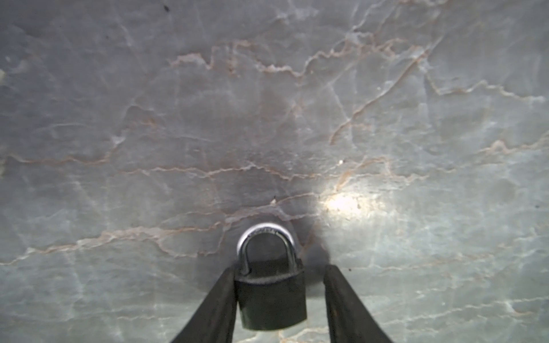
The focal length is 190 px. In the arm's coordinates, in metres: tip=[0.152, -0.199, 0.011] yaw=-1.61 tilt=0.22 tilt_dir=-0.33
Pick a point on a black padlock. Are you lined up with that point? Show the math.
Black padlock: at (269, 287)
Spot straight below the gripper: (276, 280)
Error right in the image ≈ -0.003 m
Error up in the image ≈ 0.007 m (measured in the arm's xy plane; from this camera angle, the point appears below the landing spot)
Image right, in the arm's axes = (cos(yaw), sin(yaw)) = (cos(-1.61), sin(-1.61)) = (-0.039, -0.999)
Image up, in the arm's axes = (-sin(yaw), cos(yaw)) = (0.999, -0.039)
Move = error right × image right + error up × image up = -0.003 × (-0.039, -0.999) + 0.007 × (0.999, -0.039) = (0.007, 0.003) m
Target = tip + move = (0.152, -0.199) + (0.007, 0.003) = (0.159, -0.196) m
Length of the move = √(0.007² + 0.003²) = 0.008 m
Lined up (within 0.02 m)? 0.008 < 0.02, so yes
